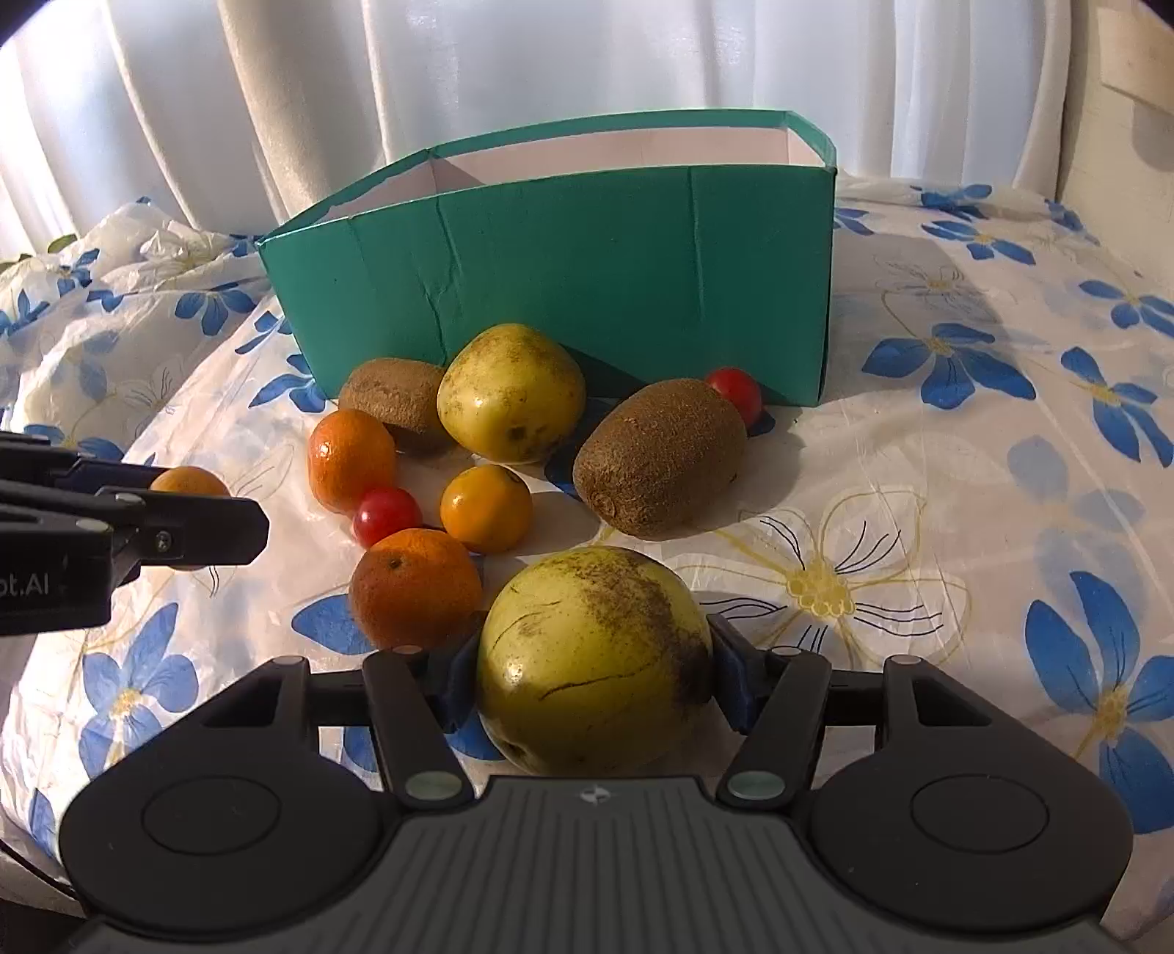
How wide is the brown fuzzy kiwi near <670, 448>, so I know how far to open the claw, in millimeters? Digits only.

61

What's the camera depth reading for the small red cherry tomato near <385, 511>, in millimeters? Digits only.

196

